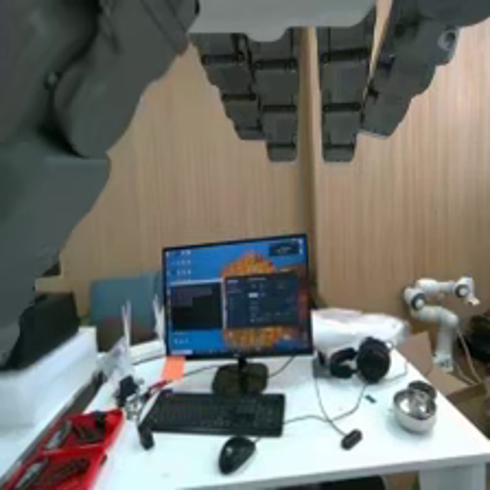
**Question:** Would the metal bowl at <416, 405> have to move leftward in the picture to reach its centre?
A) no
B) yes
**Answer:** B

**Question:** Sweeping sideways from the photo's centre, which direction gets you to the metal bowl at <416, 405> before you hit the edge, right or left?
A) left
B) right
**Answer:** B

